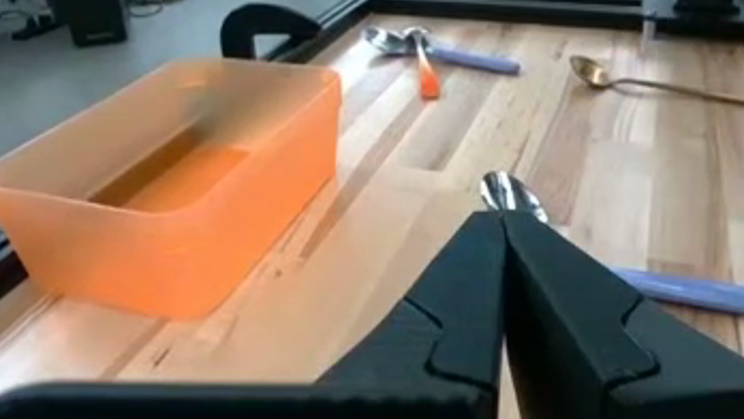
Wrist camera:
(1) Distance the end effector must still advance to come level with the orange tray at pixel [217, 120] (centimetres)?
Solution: 36.6
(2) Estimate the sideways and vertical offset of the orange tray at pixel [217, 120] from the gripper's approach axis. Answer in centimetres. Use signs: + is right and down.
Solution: [-17.2, 11.0]
